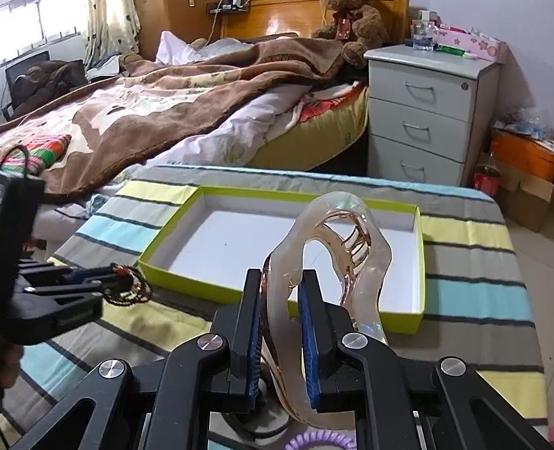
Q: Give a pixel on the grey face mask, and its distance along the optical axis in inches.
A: no grey face mask in view
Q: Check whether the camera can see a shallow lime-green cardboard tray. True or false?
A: true
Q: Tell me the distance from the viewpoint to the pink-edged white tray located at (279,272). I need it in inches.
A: no pink-edged white tray in this image
